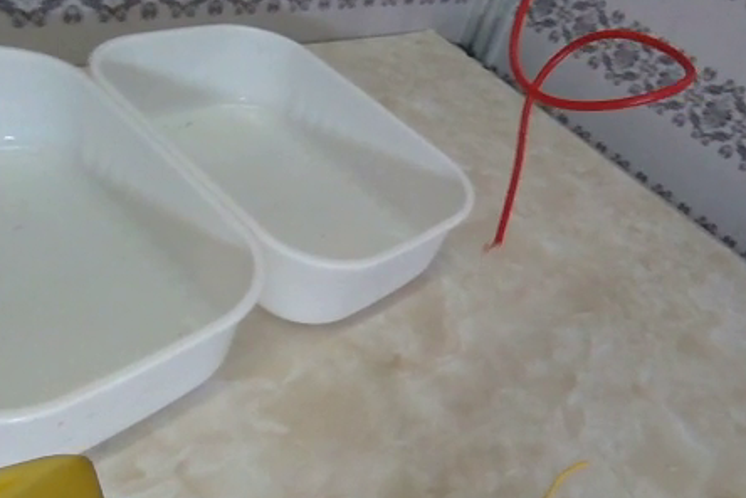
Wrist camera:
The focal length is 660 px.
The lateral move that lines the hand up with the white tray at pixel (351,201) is 56 mm left.
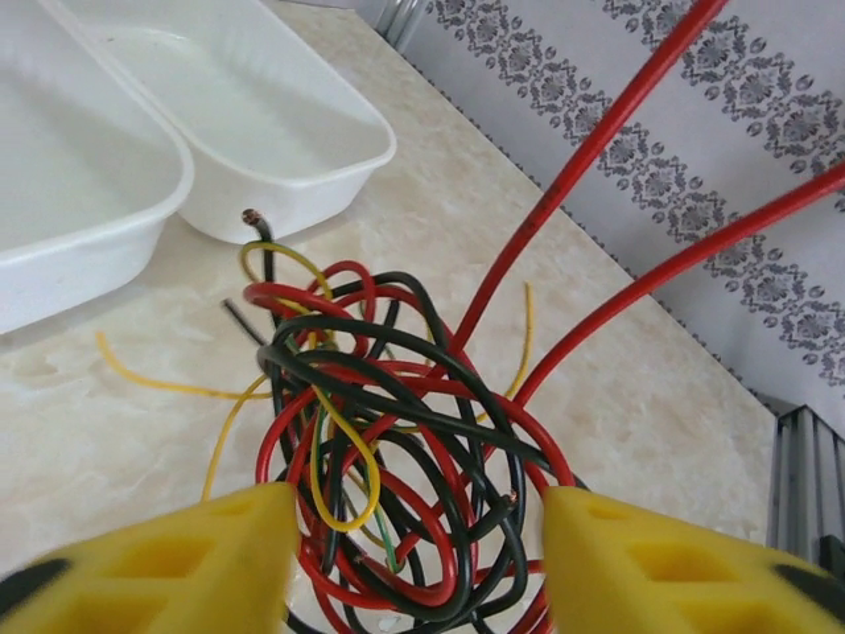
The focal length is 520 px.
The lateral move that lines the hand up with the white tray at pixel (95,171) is 179 mm left.
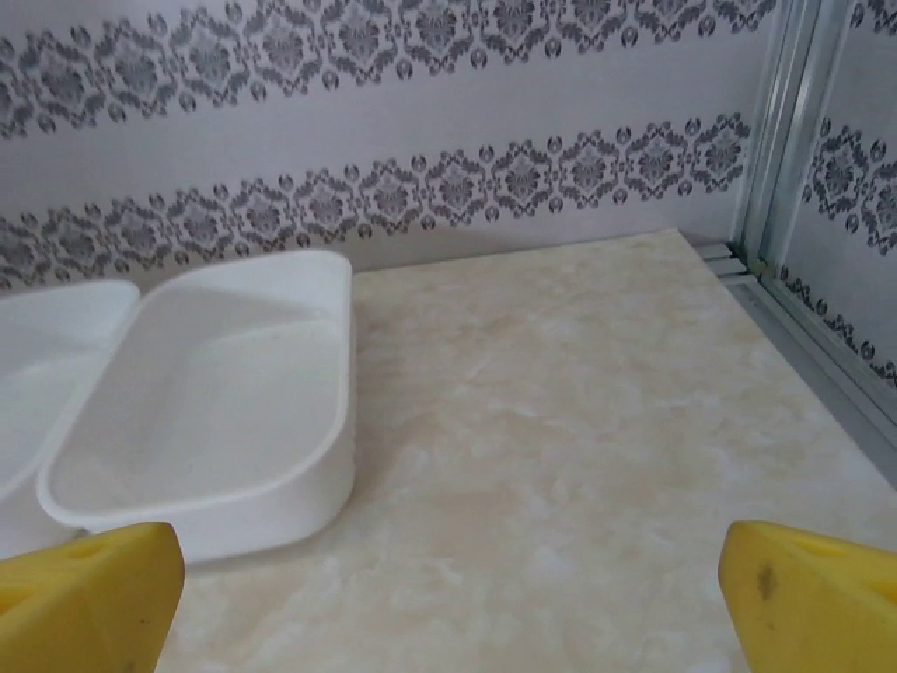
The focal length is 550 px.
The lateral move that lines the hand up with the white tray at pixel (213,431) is 163 mm left.
